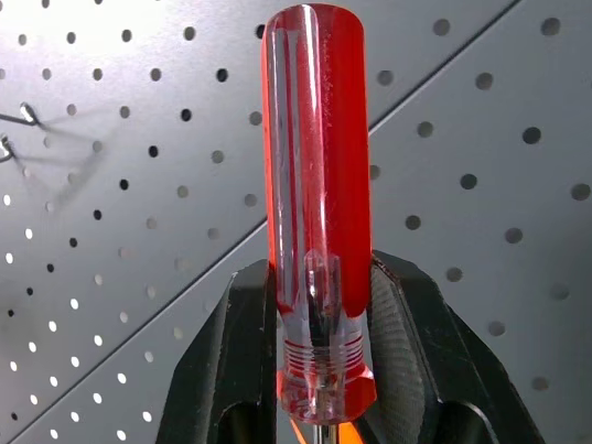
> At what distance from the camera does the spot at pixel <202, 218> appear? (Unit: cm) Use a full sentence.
Relative to the camera, the spot at pixel <202, 218> sits at a depth of 20.9 centimeters.
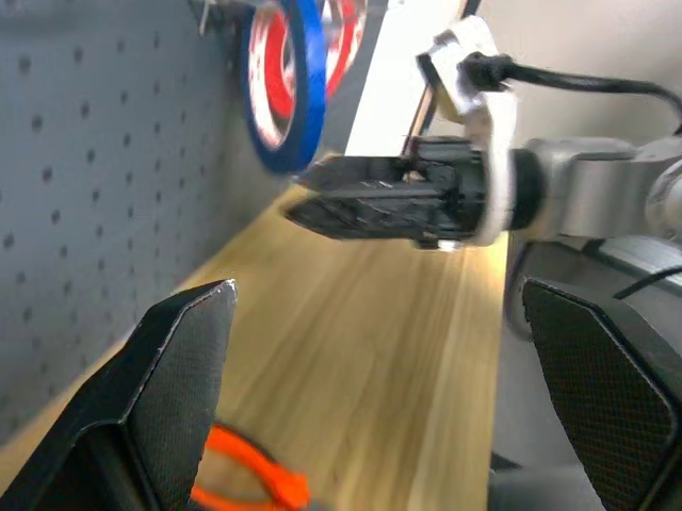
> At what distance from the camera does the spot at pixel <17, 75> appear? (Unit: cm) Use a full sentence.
Relative to the camera, the spot at pixel <17, 75> sits at a depth of 18.1 centimeters.
